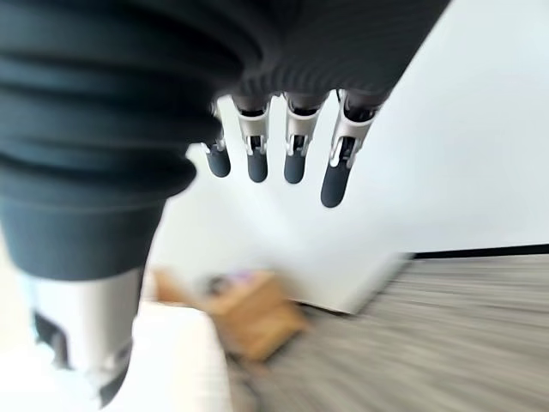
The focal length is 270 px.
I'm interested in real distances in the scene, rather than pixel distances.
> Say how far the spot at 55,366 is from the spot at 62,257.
0.044 meters
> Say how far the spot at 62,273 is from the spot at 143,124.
0.043 meters
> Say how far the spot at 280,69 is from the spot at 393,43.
0.029 meters
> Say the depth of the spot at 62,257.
0.064 meters
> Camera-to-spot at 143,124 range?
0.054 meters
